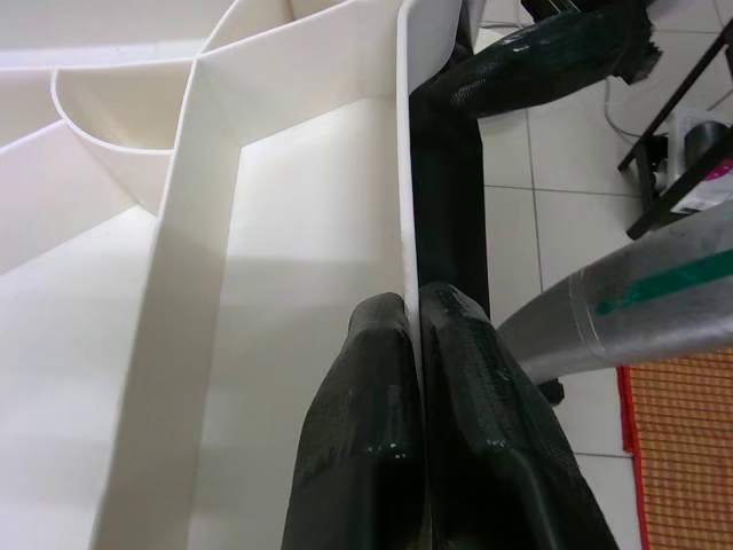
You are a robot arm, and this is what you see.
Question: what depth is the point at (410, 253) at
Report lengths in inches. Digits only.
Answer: 3.8

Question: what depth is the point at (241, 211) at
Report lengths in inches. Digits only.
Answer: 6.3

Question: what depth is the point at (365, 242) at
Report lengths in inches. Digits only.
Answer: 5.8

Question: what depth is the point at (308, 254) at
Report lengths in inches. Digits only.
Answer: 5.9

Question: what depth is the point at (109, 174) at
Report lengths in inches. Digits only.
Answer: 6.6

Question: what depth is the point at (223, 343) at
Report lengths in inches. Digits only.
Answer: 5.5

